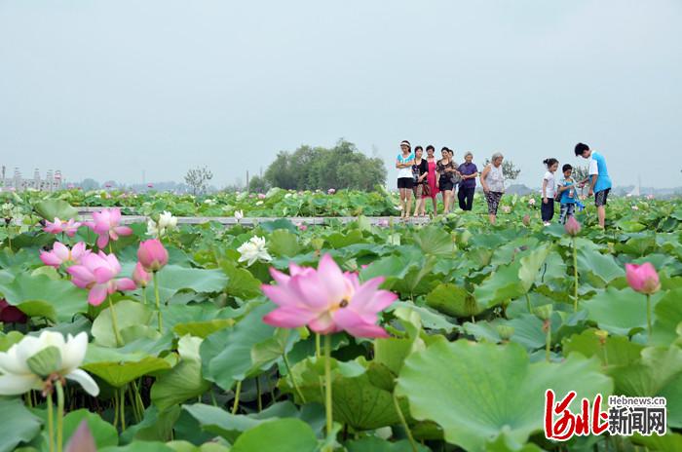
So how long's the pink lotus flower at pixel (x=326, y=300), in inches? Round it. 9 in
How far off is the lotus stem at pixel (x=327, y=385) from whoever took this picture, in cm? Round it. 169 cm
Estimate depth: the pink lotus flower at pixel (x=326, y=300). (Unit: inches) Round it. 66 in
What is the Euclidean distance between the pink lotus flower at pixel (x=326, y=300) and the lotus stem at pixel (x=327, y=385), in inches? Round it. 6 in
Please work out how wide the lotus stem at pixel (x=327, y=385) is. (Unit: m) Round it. 0.01 m
